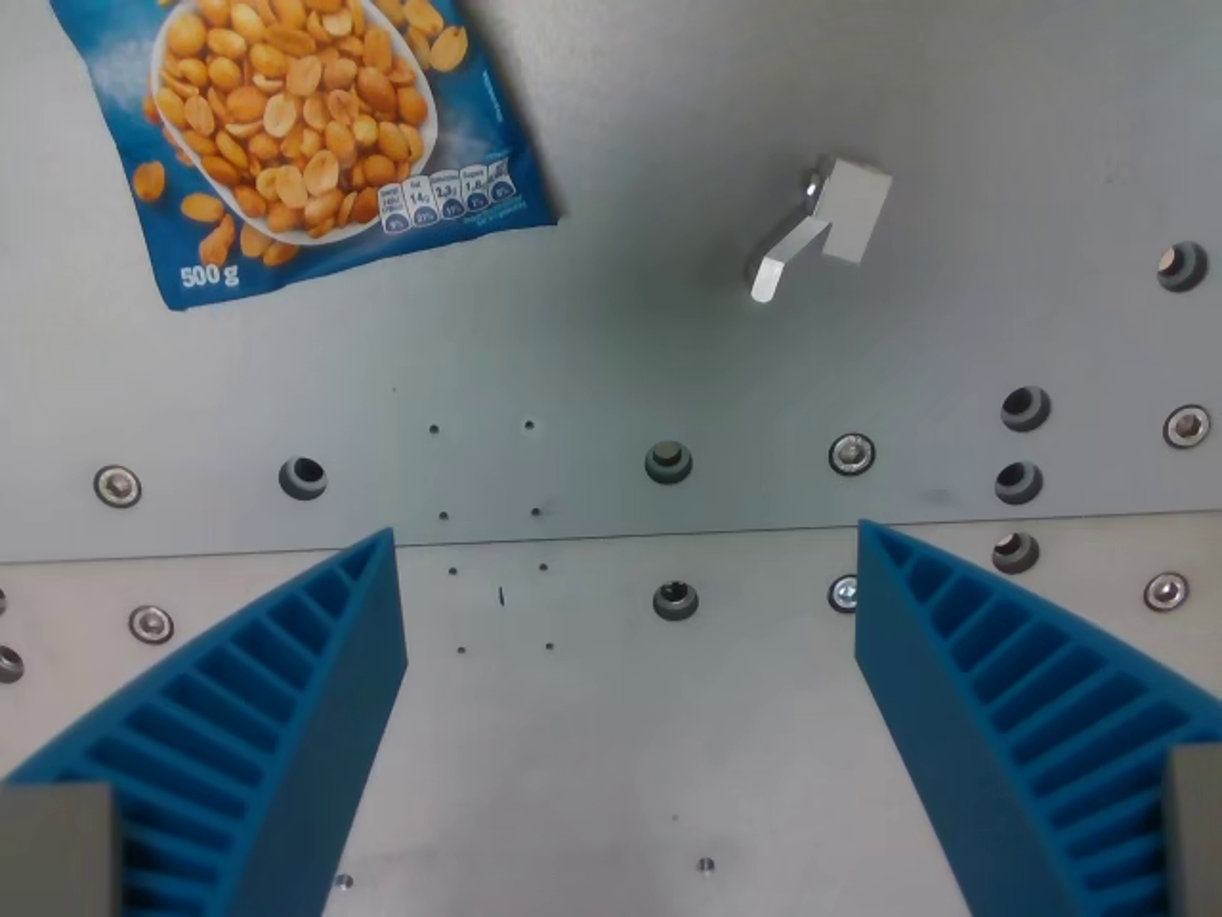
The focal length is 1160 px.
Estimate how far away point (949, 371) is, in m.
0.44
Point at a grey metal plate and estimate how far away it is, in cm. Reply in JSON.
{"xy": [631, 344], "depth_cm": 43.3}
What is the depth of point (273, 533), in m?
0.46
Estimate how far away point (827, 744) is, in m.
0.51
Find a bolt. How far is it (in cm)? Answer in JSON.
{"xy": [669, 457], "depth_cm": 45.3}
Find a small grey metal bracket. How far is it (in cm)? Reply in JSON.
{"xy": [823, 226], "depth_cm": 39.7}
